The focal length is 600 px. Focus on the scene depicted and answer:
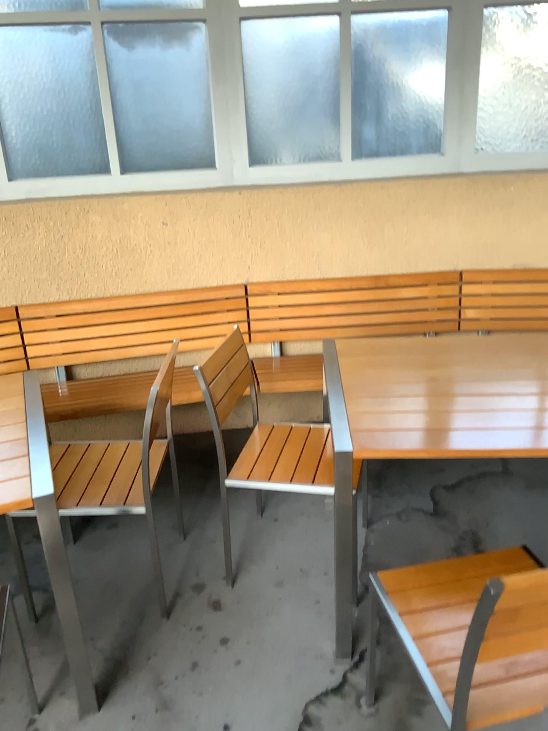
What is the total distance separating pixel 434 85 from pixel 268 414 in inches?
72.1

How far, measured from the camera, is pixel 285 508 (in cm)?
262

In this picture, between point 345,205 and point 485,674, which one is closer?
point 485,674

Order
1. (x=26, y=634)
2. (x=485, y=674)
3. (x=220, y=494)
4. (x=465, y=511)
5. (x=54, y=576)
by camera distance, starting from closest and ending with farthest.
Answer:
(x=485, y=674) → (x=54, y=576) → (x=26, y=634) → (x=465, y=511) → (x=220, y=494)

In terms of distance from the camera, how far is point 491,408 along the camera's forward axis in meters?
1.79

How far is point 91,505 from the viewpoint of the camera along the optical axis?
1865 millimetres

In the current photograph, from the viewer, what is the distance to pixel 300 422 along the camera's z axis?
10.1ft

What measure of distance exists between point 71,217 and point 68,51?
738 mm

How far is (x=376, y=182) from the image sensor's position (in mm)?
2959

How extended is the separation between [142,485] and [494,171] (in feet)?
7.41

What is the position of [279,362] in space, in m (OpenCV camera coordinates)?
(0.03, 0.02, 2.81)

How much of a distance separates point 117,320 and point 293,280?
0.90 metres

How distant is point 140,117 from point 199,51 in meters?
0.42

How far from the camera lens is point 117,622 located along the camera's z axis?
203cm

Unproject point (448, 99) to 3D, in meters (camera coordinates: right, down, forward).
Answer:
(0.85, -1.25, 2.94)

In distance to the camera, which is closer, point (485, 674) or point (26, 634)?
point (485, 674)

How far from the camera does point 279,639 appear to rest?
6.36 ft

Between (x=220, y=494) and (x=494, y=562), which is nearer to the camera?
(x=494, y=562)

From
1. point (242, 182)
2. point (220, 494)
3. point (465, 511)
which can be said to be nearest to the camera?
point (465, 511)

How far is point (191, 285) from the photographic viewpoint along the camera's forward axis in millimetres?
3014

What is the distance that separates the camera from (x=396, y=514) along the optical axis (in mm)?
2508

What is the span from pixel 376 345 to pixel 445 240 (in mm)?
997

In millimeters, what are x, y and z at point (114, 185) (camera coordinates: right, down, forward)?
(-761, -824, 2898)
